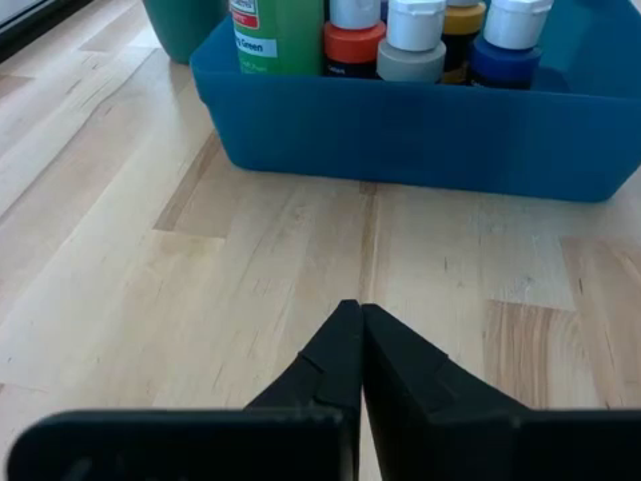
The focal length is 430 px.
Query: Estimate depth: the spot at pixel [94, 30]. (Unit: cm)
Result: 43.6
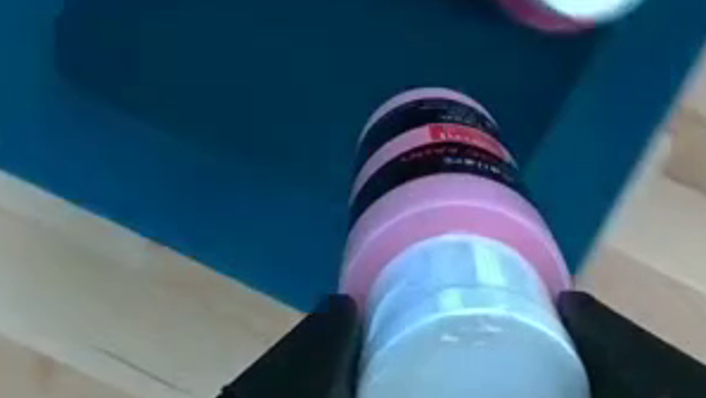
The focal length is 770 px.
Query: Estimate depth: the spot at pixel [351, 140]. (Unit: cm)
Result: 26.8
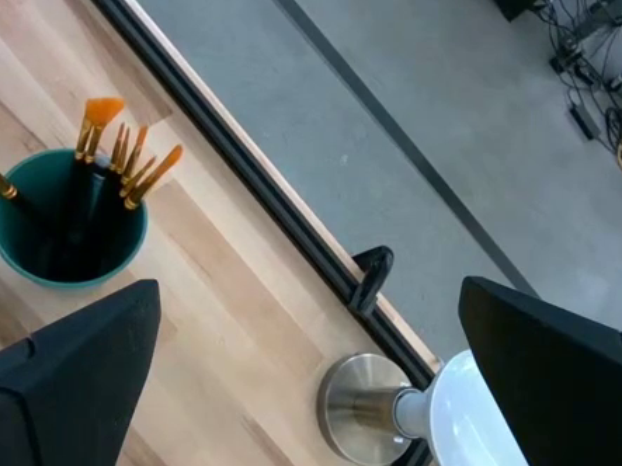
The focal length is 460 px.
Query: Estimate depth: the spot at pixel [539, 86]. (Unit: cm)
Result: 236.3
